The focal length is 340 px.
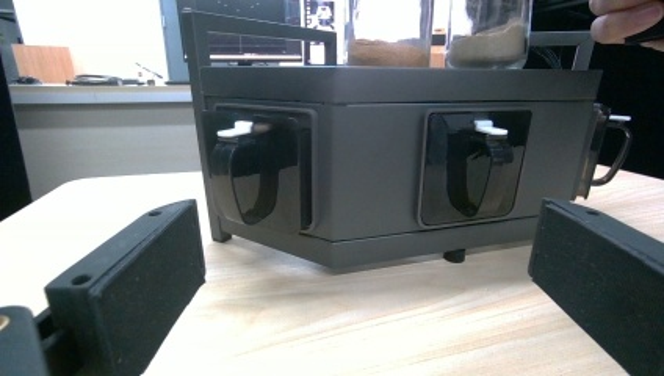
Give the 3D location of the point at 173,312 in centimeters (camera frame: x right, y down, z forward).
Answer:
(-3.7, 2.9, 7.9)

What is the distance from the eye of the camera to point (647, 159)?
45.79 inches

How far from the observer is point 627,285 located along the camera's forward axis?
0.08m

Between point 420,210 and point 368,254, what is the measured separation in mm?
44

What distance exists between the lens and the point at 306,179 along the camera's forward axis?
0.20m

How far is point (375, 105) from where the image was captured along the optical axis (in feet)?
0.63

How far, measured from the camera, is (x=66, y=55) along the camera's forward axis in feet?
9.41

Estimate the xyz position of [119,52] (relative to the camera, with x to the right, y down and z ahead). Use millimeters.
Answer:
(-1896, -1218, 3018)

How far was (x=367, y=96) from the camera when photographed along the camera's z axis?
18.9 centimetres

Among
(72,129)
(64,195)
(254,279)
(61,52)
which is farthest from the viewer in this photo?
(61,52)

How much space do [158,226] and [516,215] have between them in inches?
9.86

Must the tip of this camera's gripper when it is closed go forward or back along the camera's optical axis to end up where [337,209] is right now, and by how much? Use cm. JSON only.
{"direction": "forward", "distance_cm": 8.9}

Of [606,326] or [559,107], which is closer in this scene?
[606,326]

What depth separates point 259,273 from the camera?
242 millimetres

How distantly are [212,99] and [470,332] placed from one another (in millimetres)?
212

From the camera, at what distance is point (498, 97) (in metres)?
0.22

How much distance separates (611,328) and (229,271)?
8.56 inches

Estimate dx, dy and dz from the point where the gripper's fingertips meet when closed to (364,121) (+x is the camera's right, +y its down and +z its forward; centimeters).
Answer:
(0.9, -4.5, 7.9)

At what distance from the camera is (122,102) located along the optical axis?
1.36 m

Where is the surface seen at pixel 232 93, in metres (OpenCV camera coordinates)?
(-0.064, -0.062, 0.220)

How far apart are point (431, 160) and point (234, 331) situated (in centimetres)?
15.2

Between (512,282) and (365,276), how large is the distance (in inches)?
3.88

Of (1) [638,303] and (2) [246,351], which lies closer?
(1) [638,303]

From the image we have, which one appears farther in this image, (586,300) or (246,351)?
(246,351)

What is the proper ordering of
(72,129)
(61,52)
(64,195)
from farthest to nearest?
(61,52), (72,129), (64,195)

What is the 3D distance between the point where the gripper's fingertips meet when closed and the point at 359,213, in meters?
0.10

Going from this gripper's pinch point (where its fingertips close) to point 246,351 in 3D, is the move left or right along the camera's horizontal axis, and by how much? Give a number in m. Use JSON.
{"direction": "left", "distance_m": 0.052}
